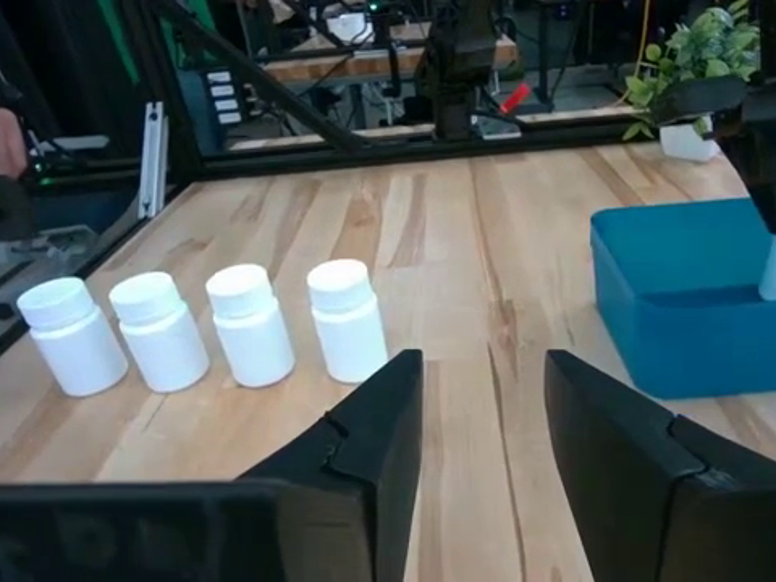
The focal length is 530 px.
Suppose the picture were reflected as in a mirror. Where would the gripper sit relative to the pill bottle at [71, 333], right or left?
left
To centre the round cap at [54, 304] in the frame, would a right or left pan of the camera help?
left
